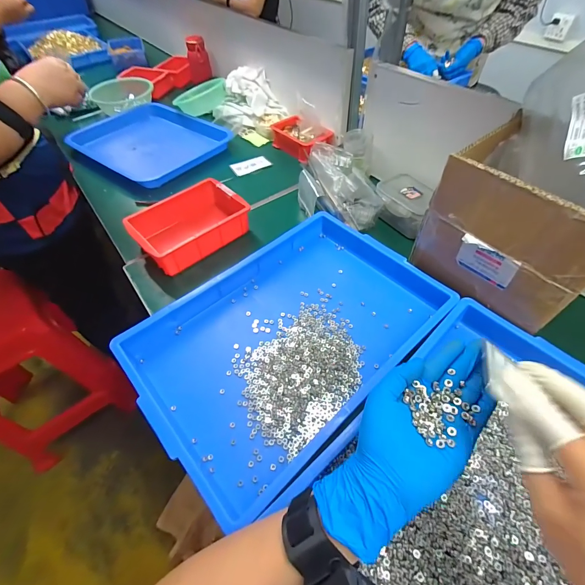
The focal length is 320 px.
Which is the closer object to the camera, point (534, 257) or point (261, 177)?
point (534, 257)

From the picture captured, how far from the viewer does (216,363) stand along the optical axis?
1.502 ft

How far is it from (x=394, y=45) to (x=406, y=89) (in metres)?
0.079

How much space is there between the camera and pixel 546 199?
0.337m

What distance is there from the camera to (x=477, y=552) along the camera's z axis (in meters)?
0.324

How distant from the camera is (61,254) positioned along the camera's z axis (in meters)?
0.794

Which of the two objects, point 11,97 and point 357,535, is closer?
point 357,535

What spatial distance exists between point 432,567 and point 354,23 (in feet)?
2.778

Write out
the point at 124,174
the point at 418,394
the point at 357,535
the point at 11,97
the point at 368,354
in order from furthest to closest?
the point at 124,174, the point at 11,97, the point at 368,354, the point at 418,394, the point at 357,535

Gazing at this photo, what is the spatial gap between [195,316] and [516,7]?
1.318 m

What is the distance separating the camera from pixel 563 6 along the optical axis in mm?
1357

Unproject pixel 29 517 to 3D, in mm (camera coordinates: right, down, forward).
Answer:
(-860, 736, 1051)

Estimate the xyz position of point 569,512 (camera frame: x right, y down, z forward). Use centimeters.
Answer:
(15.9, 12.6, 18.4)

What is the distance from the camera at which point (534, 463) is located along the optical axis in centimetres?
20.4

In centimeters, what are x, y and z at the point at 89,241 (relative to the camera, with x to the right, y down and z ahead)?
(-52.4, -13.1, 81.6)

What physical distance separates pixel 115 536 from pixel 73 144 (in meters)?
1.189

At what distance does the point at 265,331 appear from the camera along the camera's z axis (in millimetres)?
488

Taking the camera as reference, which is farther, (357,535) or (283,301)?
(283,301)

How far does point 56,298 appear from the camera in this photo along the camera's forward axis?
902 millimetres

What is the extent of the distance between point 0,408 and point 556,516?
5.479 ft

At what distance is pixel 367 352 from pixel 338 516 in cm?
25.0

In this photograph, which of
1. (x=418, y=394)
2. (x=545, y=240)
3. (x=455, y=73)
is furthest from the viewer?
(x=455, y=73)

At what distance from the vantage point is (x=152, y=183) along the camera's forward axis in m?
0.747
